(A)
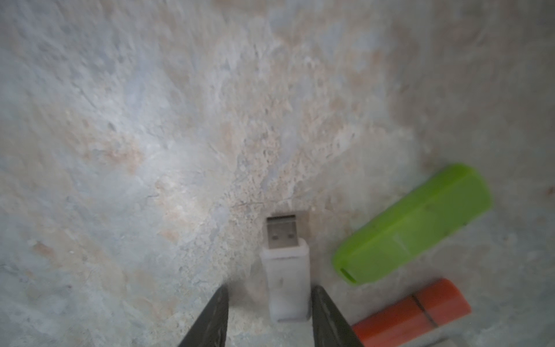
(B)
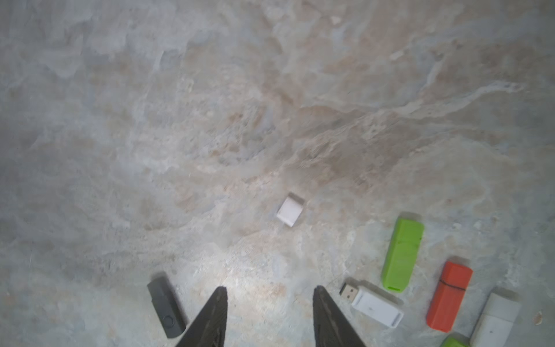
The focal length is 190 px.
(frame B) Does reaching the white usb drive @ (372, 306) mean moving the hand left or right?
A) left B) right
B) right
